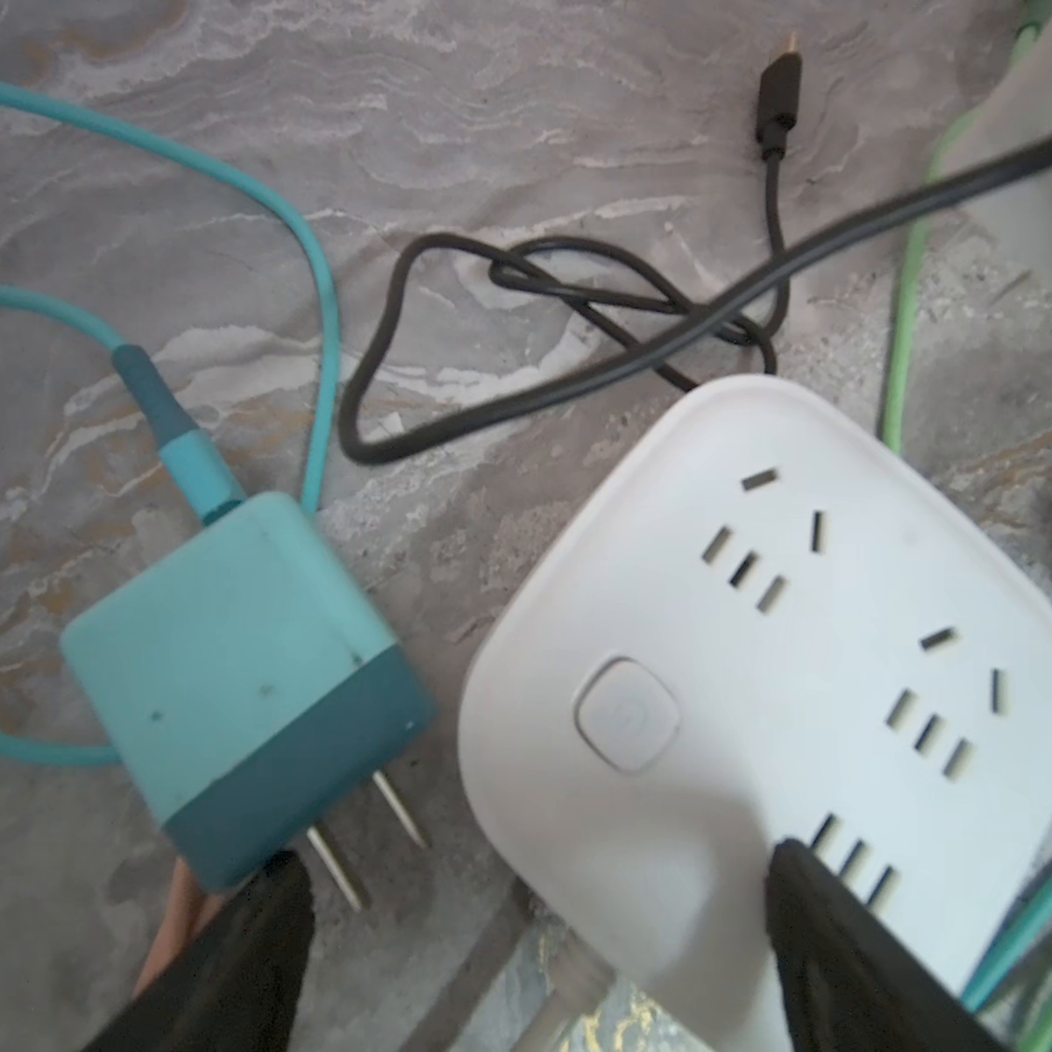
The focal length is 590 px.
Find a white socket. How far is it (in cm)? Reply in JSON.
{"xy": [759, 657], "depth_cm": 10.2}
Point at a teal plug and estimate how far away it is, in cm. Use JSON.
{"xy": [238, 684], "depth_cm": 8.9}
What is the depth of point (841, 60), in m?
0.16
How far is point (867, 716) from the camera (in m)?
0.10
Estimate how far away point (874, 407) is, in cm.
14.6
